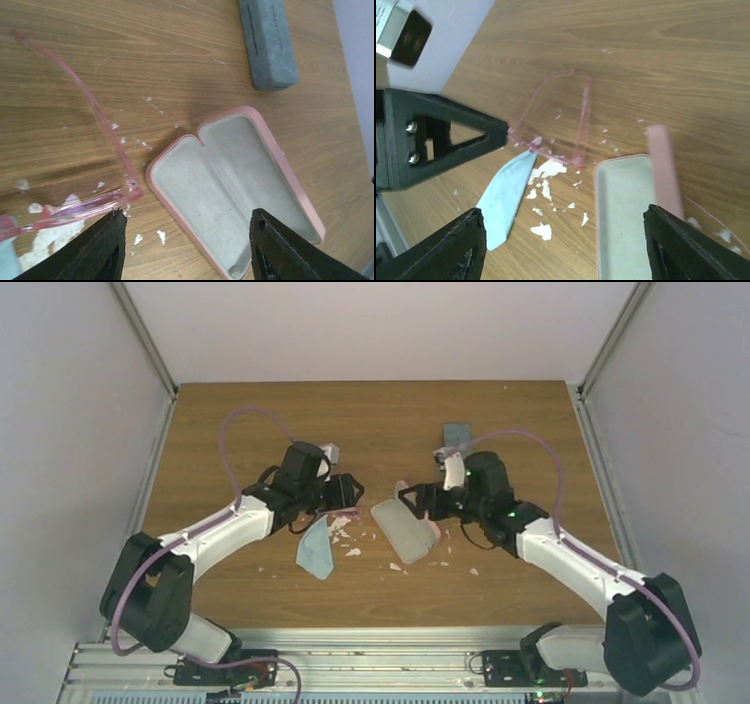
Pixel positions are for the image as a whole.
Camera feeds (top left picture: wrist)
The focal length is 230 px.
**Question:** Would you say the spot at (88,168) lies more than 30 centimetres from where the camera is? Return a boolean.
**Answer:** false

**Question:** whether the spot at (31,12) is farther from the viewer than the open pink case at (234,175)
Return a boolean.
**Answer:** false

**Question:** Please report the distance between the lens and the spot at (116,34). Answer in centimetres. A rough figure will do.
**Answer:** I'd say 22 centimetres.

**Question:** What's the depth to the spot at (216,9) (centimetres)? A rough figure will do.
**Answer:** Looks like 30 centimetres.

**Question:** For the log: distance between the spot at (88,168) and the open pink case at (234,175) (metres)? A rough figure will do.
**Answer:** Best guess: 0.16 metres.

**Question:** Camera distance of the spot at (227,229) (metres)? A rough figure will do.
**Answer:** I'd estimate 0.26 metres.

